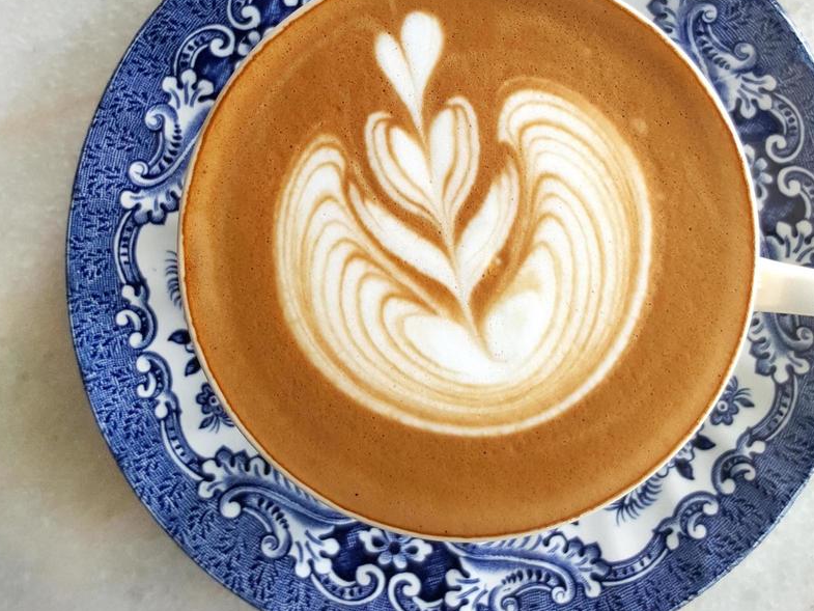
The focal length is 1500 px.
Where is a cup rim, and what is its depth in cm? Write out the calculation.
Position in the image: (649, 29)
Edge pixels: (243, 432), (686, 54)
Apparent size = √((686 - 243)² + (432 - 54)²) = 582 px
True size ≈ 10.1 cm
Depth = focal length × true size / apparent size = 1500 × 10.1 / 582 = 26.0 cm
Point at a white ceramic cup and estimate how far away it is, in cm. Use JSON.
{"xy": [764, 270], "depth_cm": 26.2}
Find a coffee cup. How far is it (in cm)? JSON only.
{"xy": [475, 248], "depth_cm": 26.2}
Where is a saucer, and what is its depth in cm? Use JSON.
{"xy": [335, 546], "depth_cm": 29.2}
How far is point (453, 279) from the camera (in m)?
0.262
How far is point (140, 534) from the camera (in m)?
0.314
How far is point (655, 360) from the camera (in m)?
0.264
